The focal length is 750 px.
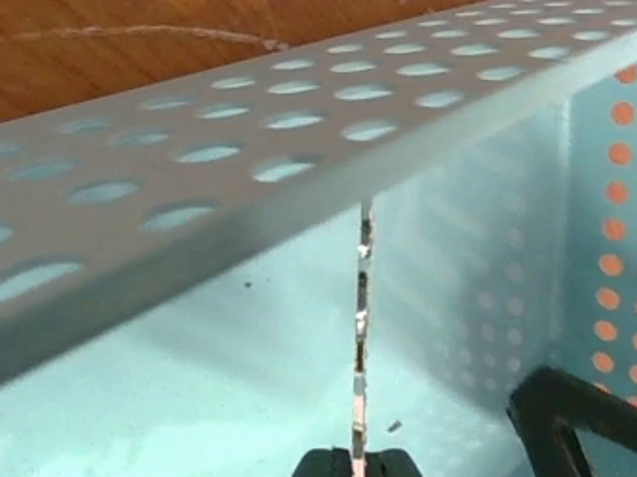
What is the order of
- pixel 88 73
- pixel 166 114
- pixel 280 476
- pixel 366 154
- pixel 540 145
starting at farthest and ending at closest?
1. pixel 540 145
2. pixel 280 476
3. pixel 88 73
4. pixel 166 114
5. pixel 366 154

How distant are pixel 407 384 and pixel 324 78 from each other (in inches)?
5.53

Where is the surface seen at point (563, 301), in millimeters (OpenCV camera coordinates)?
(98, 25, 295)

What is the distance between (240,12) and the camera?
0.521 feet

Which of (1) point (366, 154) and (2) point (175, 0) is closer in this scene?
(1) point (366, 154)

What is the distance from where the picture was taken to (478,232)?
0.25 meters

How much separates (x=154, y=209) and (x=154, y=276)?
0.01 metres

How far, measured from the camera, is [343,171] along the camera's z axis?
3.04 inches

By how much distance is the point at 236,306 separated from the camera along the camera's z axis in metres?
0.18

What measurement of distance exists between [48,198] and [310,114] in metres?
0.04

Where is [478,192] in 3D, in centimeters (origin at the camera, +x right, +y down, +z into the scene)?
(5.2, -1.5, 24.2)

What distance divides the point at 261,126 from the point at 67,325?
49mm

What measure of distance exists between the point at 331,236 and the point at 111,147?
0.10 metres

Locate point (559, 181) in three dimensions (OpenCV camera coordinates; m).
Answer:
(0.091, -0.022, 0.276)

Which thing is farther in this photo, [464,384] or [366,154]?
[464,384]

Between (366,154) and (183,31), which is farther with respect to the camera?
(183,31)

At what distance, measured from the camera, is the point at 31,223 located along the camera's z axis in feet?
0.25

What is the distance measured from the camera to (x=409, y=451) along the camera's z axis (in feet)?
0.82

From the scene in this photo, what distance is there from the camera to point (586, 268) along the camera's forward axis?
28.3cm

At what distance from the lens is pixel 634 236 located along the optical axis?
262 millimetres

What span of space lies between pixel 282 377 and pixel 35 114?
0.10 m

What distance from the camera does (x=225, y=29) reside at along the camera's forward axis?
157mm

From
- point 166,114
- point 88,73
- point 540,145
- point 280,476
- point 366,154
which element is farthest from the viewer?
point 540,145
